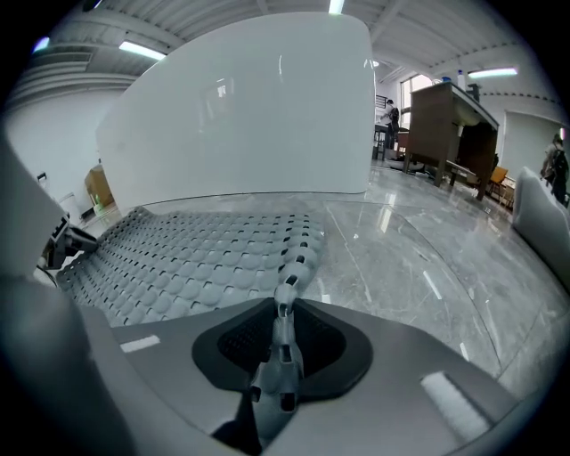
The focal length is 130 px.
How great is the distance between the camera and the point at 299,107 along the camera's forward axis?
0.259 meters

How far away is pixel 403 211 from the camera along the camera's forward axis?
0.267 meters

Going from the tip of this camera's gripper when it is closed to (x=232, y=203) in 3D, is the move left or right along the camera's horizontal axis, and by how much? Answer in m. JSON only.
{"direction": "left", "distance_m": 0.135}

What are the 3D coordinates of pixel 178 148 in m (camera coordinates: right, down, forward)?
(-0.350, -0.272, 0.333)

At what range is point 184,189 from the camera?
41.3cm

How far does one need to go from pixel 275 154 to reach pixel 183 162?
319 mm

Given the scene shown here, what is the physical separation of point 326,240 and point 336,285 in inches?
2.97

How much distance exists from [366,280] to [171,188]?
0.638 metres

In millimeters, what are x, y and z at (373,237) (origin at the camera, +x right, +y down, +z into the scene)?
(141, 10, 193)

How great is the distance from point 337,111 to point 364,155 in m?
0.135

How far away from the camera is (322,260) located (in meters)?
0.163

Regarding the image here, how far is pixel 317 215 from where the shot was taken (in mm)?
265

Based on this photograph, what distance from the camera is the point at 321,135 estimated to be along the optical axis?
0.959 ft

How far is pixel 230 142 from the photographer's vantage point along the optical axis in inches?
12.62

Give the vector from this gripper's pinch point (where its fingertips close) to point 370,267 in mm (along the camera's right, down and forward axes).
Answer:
(109, -9, 38)

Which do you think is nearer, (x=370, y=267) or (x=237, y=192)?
(x=370, y=267)

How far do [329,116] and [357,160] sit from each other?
0.135m

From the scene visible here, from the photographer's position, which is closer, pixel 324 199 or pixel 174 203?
pixel 324 199

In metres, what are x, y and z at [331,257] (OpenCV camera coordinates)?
(0.059, 0.035, 0.166)

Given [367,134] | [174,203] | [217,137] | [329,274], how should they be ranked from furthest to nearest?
[174,203]
[217,137]
[367,134]
[329,274]

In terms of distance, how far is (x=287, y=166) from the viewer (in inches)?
13.57

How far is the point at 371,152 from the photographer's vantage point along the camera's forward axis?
0.313 metres

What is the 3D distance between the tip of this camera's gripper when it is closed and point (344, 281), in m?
0.076

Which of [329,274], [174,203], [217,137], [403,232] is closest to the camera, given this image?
[329,274]

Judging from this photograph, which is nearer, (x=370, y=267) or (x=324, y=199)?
(x=370, y=267)

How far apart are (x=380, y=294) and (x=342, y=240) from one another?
3.76 inches
